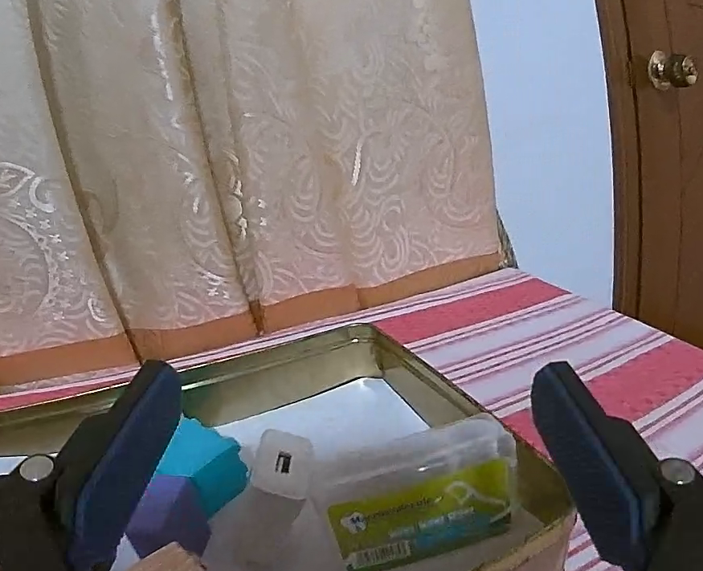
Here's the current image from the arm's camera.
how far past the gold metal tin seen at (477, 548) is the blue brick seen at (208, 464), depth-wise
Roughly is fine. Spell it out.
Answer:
Four centimetres
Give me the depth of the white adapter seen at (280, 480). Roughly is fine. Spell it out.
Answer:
Seventeen centimetres
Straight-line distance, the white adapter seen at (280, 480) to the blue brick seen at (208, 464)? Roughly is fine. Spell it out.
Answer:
Seven centimetres
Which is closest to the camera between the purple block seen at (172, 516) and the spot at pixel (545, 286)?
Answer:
The purple block seen at (172, 516)
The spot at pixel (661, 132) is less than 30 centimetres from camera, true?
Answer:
No
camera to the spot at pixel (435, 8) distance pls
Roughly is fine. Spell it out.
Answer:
Thirty-seven centimetres
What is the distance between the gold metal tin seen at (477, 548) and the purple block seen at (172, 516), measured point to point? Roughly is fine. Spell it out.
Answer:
Thirteen centimetres
